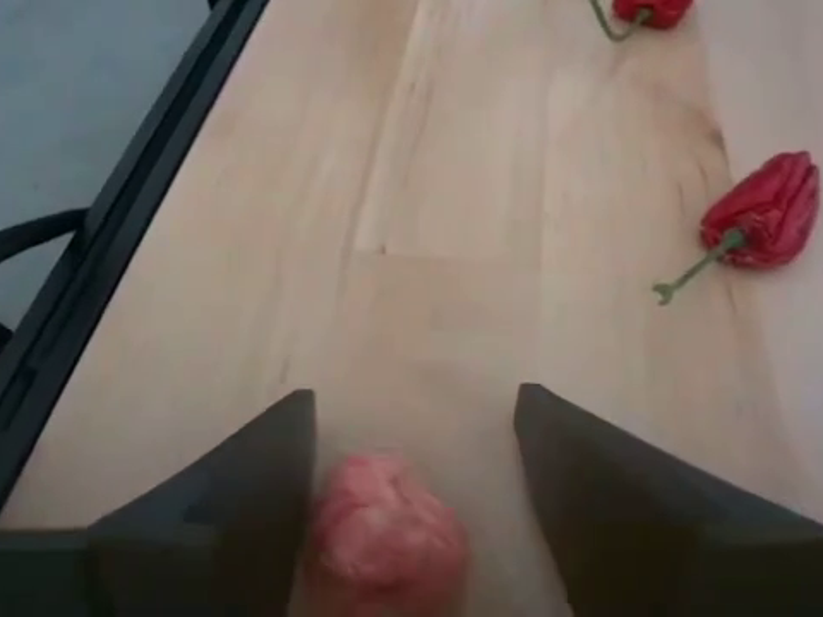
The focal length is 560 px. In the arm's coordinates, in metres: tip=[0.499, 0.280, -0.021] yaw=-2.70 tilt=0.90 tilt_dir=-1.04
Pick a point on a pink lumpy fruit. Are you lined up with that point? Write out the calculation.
Pink lumpy fruit: at (384, 530)
Spot straight below the gripper: (423, 405)
Offset right in the picture ≈ -0.007 m
Offset up in the picture ≈ -0.026 m
Picture right, in the arm's axes = (cos(yaw), sin(yaw)) = (cos(-2.70), sin(-2.70)) = (-0.904, -0.427)
Picture up, in the arm's axes = (-sin(yaw), cos(yaw)) = (0.427, -0.904)
Move = offset right × picture right + offset up × picture up = -0.007 × (-0.904, -0.427) + (-0.026) × (0.427, -0.904) = (-0.005, 0.026) m
Target = tip + move = (0.499, 0.280) + (-0.005, 0.026) = (0.494, 0.306) m
Distance to move = √((-0.005)² + 0.026²) = 0.026 m
Lined up (within 0.02 m)? 0.026 ≥ 0.02, so no
